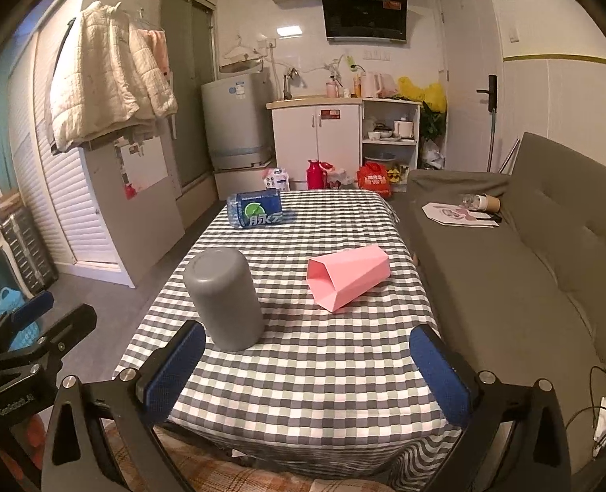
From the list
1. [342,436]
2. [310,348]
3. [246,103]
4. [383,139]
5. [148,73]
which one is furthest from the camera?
[383,139]

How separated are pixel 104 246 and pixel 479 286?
1684 millimetres

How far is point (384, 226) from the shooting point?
463 millimetres

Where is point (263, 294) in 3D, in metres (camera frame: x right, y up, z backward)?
(-0.055, -0.068, -0.333)

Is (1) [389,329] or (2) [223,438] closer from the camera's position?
(2) [223,438]

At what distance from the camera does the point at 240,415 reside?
0.614 feet

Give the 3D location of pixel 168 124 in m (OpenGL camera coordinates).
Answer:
(-0.948, 0.855, -1.379)

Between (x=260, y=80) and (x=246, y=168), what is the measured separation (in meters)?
0.808

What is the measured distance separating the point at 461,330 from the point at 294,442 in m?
0.500

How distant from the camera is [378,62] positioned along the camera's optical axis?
67.03 inches

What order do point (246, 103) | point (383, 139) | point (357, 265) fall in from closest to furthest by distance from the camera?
point (357, 265)
point (246, 103)
point (383, 139)

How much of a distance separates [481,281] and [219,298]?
70.3 cm

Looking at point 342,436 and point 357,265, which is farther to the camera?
point 357,265

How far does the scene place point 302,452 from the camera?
0.564ft

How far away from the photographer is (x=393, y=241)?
416mm

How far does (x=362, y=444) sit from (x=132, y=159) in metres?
1.518

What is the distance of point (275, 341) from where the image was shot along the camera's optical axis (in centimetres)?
26.4

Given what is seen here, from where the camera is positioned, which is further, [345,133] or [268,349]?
[345,133]

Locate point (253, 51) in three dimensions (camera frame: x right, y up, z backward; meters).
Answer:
(-0.492, 1.899, -1.793)

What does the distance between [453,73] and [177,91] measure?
2.207 meters

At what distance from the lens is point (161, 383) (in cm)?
6.3

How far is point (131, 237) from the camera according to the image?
112.0cm

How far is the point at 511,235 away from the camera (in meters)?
0.757
